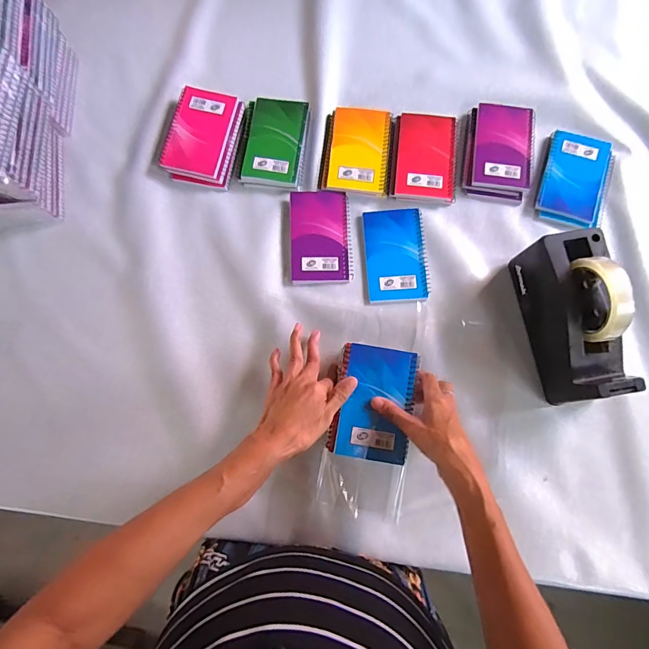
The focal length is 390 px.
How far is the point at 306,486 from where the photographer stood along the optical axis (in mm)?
489

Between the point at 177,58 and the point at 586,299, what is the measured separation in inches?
26.95

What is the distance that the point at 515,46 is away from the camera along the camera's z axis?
61.4 cm

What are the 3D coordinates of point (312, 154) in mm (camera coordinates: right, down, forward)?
(-18, -253, 576)

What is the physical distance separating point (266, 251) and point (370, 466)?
32.1 centimetres

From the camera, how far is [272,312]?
531 mm

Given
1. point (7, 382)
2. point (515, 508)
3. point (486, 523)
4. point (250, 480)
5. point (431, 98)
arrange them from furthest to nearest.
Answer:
point (431, 98) > point (7, 382) > point (515, 508) > point (250, 480) > point (486, 523)

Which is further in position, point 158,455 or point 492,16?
point 492,16

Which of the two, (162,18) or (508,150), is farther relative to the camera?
(162,18)

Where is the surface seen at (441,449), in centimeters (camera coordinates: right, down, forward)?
(11.4, 12.3, 38.2)

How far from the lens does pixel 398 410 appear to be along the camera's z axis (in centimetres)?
43.7

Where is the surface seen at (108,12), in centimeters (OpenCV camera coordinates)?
(-34.1, -49.4, 61.5)

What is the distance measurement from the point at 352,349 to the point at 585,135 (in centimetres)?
48.5

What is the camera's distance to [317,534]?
47.4cm

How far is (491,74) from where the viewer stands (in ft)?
1.988

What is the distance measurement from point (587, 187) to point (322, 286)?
415 millimetres

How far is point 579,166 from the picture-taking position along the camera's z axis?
0.571 meters

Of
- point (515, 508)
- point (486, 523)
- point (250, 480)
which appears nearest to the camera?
point (486, 523)

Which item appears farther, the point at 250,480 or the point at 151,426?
the point at 151,426

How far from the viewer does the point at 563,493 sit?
493 mm

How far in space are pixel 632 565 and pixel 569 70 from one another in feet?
2.294

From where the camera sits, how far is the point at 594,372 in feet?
1.493

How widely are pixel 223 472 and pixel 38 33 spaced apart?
0.617 m
